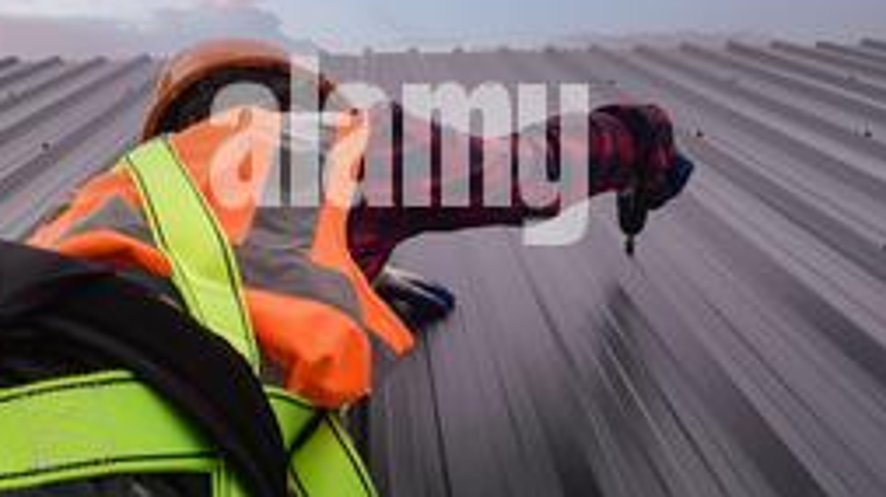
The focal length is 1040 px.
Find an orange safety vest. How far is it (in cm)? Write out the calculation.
Pixel: (267, 239)
Opposite edges: (117, 166), (411, 344)
Size in pixels = √((411 - 117)² + (344 - 166)²) = 344 px
Physical size ≈ 36.6 cm
Distance from the camera = focal length · physical size / size in pixels = 1040 · 36.6 / 344 = 110.7 cm
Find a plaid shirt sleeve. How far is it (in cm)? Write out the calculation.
Pixel: (478, 176)
Opposite edges: (355, 204), (635, 148)
Size in pixels = √((635 - 355)² + (204 - 148)²) = 286 px
Physical size ≈ 38.8 cm
Distance from the camera = focal length · physical size / size in pixels = 1040 · 38.8 / 286 = 141.1 cm
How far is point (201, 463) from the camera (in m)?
0.80
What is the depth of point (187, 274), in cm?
96.6
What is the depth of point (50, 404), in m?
0.77
